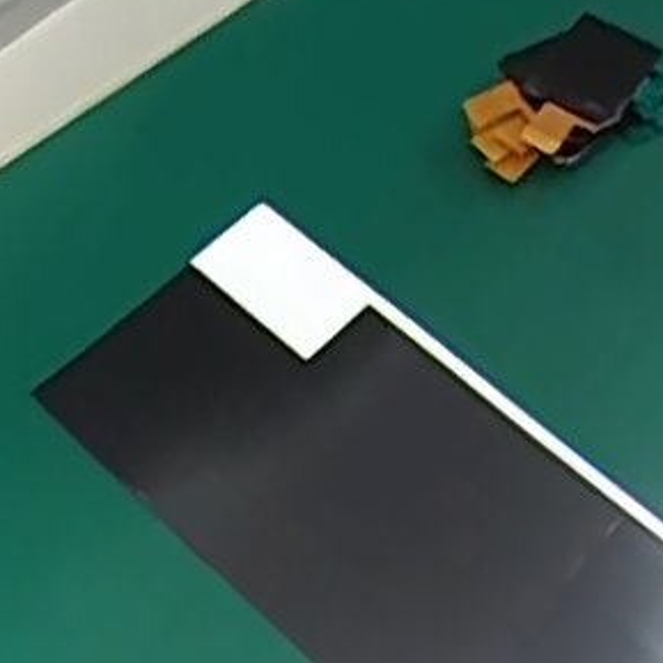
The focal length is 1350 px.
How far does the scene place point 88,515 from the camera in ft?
1.101

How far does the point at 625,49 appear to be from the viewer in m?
0.393

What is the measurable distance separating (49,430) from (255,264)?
72mm

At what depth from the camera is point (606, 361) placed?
2.302 feet

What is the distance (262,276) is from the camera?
37.3cm

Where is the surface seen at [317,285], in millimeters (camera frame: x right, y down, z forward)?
(-4, -13, 371)

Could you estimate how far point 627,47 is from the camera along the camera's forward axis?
394 millimetres

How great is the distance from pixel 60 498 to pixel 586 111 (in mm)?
180

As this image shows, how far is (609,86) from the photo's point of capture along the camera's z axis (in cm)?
38.8

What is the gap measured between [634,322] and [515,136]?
0.327 meters

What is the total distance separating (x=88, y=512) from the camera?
0.336m

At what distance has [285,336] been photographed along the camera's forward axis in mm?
365

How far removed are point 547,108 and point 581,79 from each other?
17mm

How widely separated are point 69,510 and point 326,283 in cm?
9.2

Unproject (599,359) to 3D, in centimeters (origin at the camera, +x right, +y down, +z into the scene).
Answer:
(14.2, 1.5, 70.5)

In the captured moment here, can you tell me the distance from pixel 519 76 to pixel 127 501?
6.58 inches

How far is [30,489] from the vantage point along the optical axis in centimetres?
34.4

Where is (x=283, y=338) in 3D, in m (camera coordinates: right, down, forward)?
(-0.013, 0.002, 0.365)
